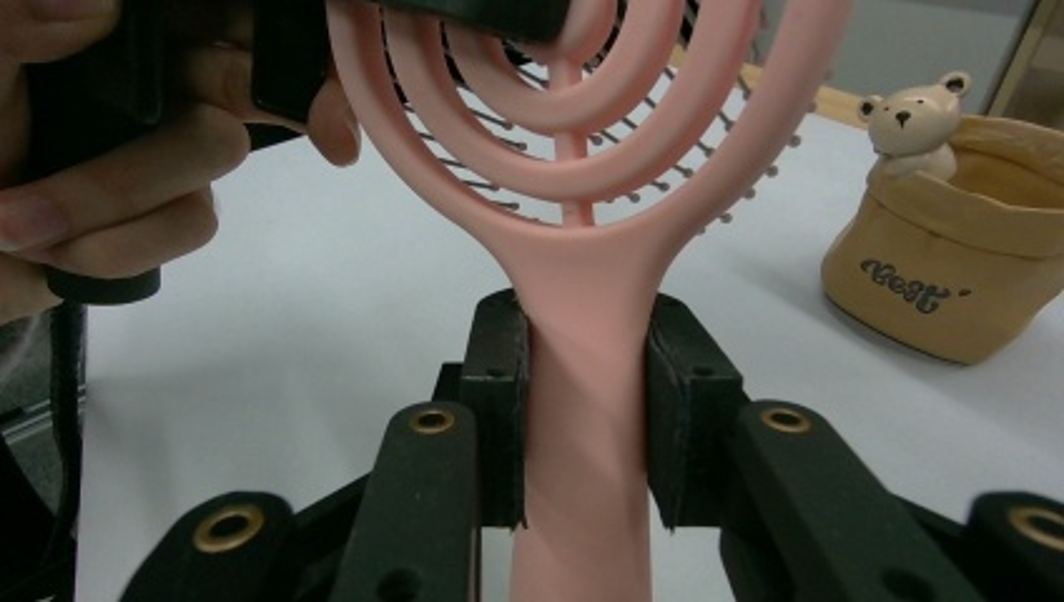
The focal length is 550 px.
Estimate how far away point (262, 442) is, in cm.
23.7
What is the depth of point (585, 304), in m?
0.08
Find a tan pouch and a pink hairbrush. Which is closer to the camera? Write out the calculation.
Tan pouch: pixel (944, 259), depth ≈ 20.4 cm
Pink hairbrush: pixel (585, 269), depth ≈ 7.7 cm
Comparison: 7.7 < 20.4
Answer: pink hairbrush
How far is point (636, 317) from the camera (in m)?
0.08
